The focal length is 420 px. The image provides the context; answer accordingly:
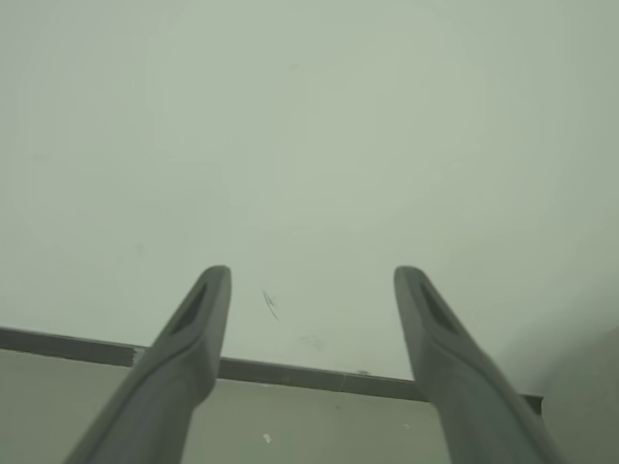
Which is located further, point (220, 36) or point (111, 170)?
point (111, 170)

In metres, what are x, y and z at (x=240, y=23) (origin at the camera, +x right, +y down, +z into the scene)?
(-0.077, -0.237, 0.461)

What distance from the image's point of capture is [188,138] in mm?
527

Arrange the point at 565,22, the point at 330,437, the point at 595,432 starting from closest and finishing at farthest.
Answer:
the point at 565,22
the point at 595,432
the point at 330,437

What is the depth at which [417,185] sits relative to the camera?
1.837ft

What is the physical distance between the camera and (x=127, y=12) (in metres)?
0.455

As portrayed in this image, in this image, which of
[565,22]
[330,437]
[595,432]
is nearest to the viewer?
[565,22]

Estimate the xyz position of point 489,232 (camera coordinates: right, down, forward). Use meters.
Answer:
(0.263, 0.001, 0.597)

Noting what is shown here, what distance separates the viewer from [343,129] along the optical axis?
0.523m

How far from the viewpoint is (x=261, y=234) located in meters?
0.598

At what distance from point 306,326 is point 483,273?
29.2 centimetres

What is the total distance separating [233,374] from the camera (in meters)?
0.727

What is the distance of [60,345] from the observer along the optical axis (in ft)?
2.283

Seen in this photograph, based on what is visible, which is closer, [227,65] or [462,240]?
[227,65]

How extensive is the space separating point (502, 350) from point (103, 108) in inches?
28.41

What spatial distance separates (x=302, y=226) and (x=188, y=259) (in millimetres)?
178

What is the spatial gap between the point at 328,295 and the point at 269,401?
217 mm

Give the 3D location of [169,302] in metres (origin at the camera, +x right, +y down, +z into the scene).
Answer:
(-0.218, 0.111, 0.658)

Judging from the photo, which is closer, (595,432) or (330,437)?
(595,432)

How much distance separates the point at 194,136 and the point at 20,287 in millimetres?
383

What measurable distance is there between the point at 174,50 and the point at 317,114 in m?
0.182

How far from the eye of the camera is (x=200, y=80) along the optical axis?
1.615 feet

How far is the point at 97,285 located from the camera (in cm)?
64.2
